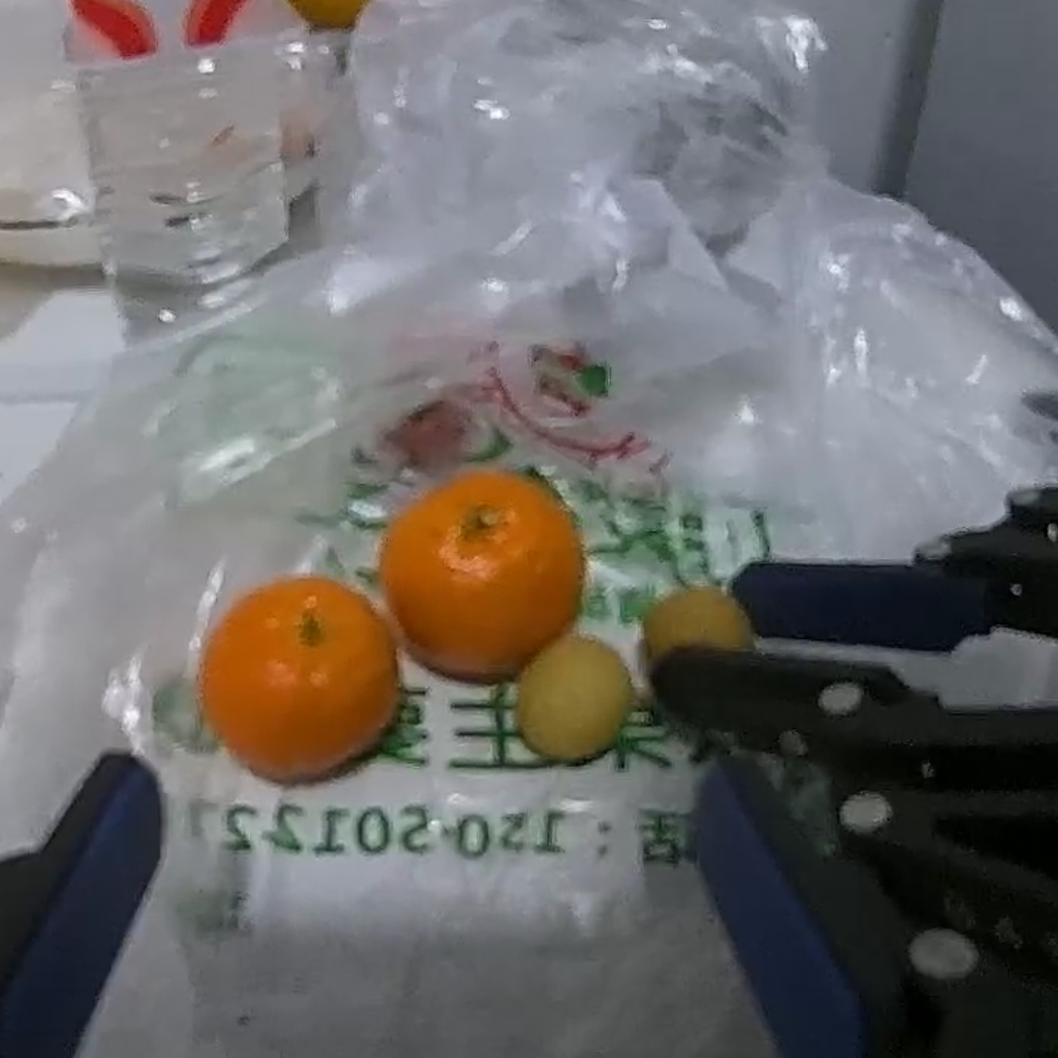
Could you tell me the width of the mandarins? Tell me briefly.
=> roughly 39 mm
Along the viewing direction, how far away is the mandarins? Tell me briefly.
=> Roughly 165 mm.
